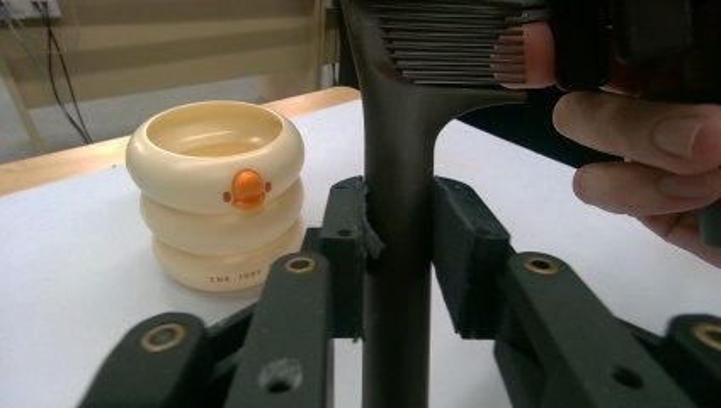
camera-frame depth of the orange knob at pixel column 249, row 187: 19.5 centimeters
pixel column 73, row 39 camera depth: 117.4 centimeters
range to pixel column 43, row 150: 129.8 centimeters
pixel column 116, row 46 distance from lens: 125.5 centimeters
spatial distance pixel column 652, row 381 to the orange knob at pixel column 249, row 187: 18.0 centimeters
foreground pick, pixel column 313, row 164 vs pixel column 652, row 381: Pixel column 652, row 381
